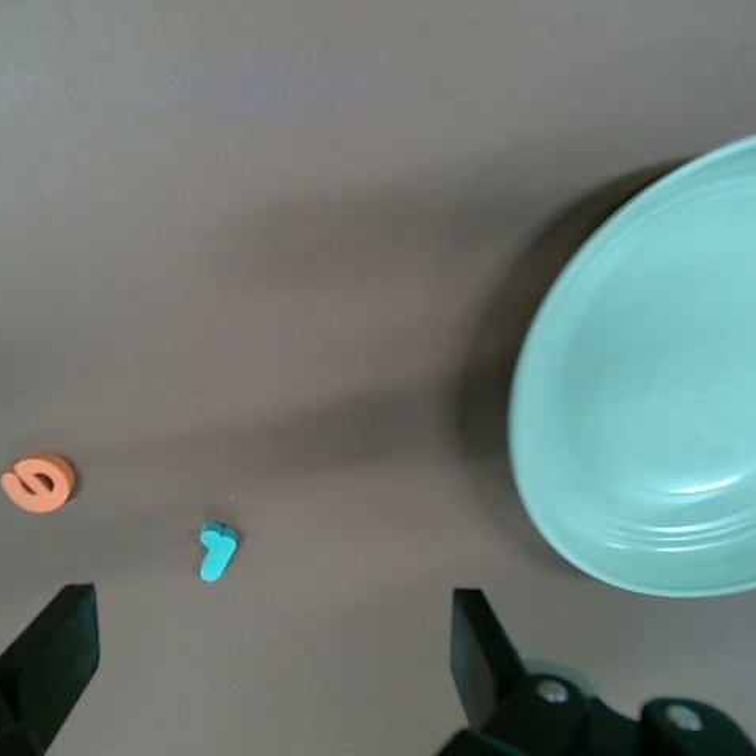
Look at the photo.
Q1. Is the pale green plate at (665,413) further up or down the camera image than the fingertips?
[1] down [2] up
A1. [2] up

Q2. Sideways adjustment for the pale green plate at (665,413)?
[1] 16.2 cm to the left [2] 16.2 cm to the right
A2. [2] 16.2 cm to the right

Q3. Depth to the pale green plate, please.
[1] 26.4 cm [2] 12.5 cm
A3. [1] 26.4 cm

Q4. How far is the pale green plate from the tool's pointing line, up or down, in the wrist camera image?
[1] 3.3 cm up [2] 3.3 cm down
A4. [1] 3.3 cm up

